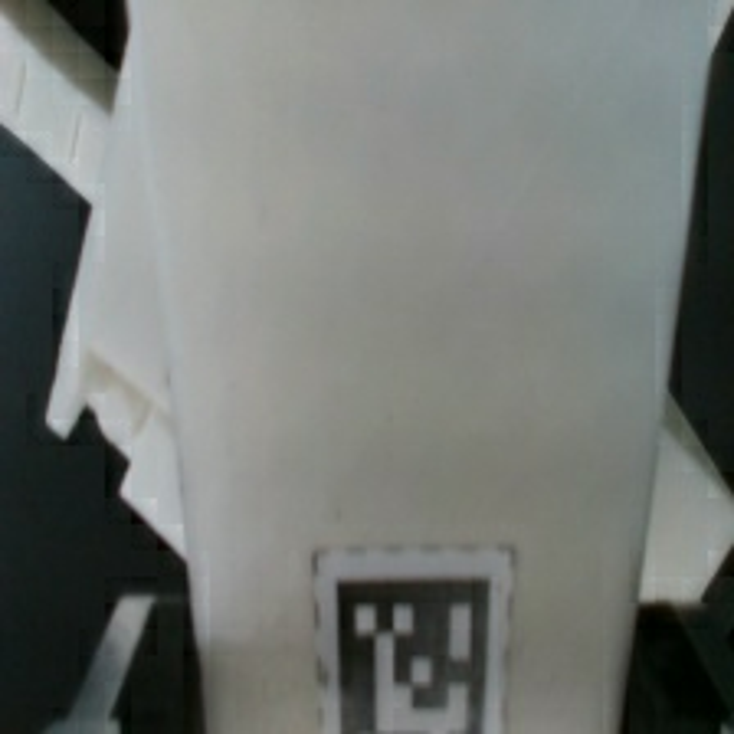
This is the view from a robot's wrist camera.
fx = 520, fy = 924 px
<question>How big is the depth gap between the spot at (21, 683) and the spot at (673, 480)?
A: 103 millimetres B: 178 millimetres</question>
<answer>B</answer>
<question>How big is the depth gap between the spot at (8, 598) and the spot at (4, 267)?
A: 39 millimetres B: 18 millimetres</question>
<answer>A</answer>
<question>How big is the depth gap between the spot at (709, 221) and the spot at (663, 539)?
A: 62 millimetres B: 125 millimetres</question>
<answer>B</answer>
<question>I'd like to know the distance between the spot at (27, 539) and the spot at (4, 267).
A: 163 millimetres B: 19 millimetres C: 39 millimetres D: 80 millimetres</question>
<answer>D</answer>
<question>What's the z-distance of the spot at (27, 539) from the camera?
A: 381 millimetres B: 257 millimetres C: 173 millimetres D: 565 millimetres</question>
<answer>B</answer>
